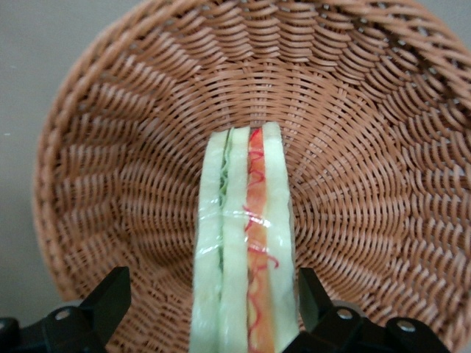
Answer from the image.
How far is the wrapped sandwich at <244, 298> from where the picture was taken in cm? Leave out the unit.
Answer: 13.3
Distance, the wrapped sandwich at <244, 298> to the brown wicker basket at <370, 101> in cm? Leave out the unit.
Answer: 15.0
